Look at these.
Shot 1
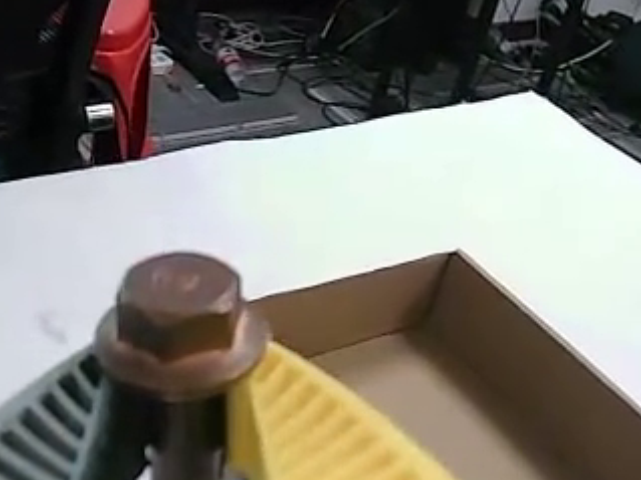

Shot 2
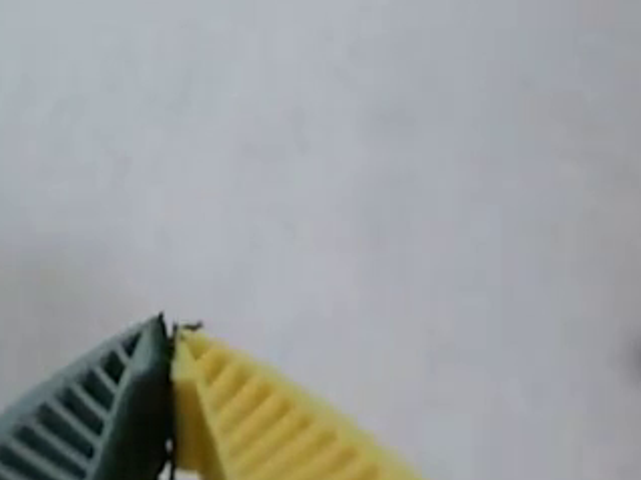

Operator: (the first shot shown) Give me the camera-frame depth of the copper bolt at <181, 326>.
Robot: 11.1 cm or so.
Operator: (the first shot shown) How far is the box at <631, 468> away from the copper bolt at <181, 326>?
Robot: 35.3 cm
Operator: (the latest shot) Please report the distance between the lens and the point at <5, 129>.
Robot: Somewhere near 18.4 cm.
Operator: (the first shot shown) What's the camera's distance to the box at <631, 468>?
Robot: 41.8 cm, roughly.
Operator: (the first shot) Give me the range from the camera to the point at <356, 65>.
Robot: I'd estimate 285.0 cm.
